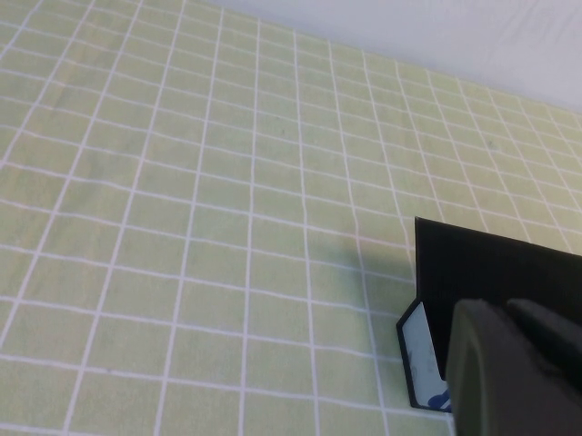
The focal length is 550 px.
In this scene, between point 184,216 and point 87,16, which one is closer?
point 184,216

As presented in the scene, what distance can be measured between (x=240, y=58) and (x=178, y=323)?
14.87 inches

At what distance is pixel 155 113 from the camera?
1.717 ft

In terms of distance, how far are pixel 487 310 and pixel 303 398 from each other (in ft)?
0.886

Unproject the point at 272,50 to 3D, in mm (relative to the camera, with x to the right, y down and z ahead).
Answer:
(-19, -215, 677)

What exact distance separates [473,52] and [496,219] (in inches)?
12.42

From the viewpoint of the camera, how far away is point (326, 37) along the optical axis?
743mm

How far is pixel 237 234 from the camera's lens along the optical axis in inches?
17.36

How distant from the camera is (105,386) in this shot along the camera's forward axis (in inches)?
12.78

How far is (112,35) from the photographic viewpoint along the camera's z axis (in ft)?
1.959

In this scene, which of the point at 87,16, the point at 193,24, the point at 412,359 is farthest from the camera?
the point at 193,24

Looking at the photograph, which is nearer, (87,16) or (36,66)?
(36,66)

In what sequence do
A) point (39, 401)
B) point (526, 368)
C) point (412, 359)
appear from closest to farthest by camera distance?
point (526, 368) < point (39, 401) < point (412, 359)

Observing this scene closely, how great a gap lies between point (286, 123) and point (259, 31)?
194mm

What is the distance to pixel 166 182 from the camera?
0.461m

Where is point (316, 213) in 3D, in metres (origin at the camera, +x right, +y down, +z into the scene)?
(0.026, -0.011, 0.487)

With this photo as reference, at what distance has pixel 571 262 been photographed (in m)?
0.425

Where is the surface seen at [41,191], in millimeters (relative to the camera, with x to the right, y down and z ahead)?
(-185, -26, 416)

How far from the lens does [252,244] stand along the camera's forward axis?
17.22 inches

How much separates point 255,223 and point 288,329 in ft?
0.340

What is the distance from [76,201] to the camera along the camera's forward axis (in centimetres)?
41.9

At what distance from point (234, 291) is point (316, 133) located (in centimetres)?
23.7
